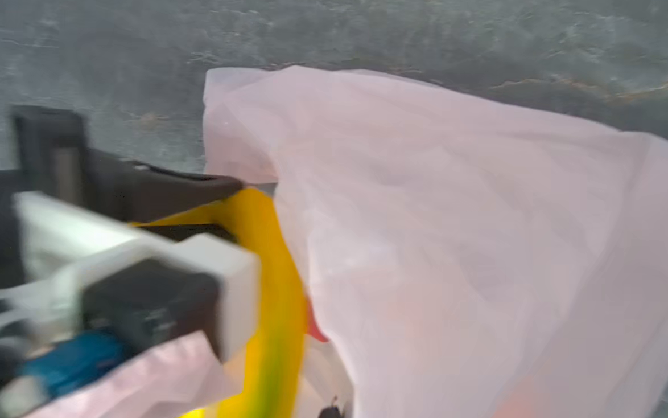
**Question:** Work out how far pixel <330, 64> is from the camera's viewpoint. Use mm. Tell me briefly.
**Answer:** Looks like 402 mm.

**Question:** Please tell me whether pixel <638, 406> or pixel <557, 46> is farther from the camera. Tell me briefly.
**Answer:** Pixel <557, 46> is more distant.

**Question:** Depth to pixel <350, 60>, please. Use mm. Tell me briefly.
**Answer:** Roughly 399 mm from the viewpoint.

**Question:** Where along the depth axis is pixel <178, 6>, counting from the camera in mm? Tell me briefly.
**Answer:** Around 452 mm.

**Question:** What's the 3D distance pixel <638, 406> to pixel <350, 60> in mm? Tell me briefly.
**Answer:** Roughly 373 mm.

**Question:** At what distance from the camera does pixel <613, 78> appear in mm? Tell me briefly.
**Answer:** Close to 351 mm.

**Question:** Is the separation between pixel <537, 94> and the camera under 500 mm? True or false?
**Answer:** true

